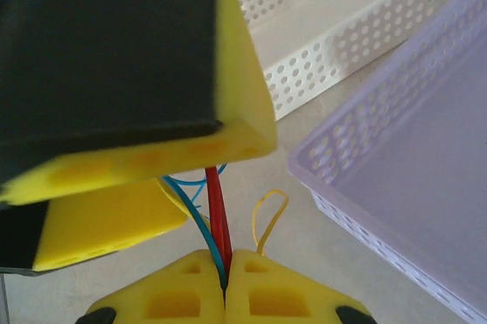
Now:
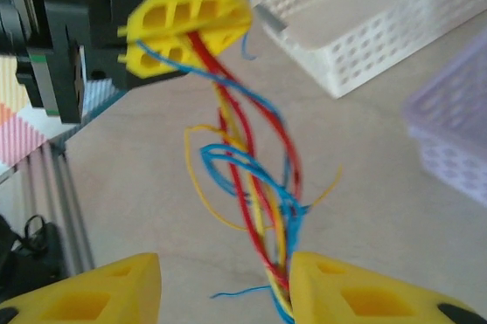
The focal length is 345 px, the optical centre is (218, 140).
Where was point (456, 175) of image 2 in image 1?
[340, 217]
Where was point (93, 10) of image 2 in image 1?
moved
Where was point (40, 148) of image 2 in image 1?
out of view
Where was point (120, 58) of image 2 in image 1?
moved
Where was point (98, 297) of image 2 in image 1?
on the gripper
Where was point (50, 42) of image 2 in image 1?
moved
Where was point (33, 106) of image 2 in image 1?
moved
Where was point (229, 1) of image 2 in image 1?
moved
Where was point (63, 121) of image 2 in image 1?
moved
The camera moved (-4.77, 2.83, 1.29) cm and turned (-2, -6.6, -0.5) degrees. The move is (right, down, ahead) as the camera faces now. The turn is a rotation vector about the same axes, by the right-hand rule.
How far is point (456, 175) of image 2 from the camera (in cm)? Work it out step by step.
Same point in image 1: (340, 217)
Lens distortion: small
Corrected for the turn = (340, 217) rotated by (2, 6.6, 0.5) degrees = (385, 209)
Shift in x = 385 - 456 = -71 px
Pixels from centre = 385 - 218 = 167 px
Depth = (focal length * move right - pixels from centre * move ahead) / shift = (345 * (-4.77) - 167 * 1.29) / (-71) = (-1645.65 - 215.43) / (-71) = -1861.08 / (-71) = 26.2 cm
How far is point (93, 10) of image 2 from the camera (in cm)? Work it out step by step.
Same point in image 1: it moved, so can't triangulate
Depth by eye ≈ 11.3 cm
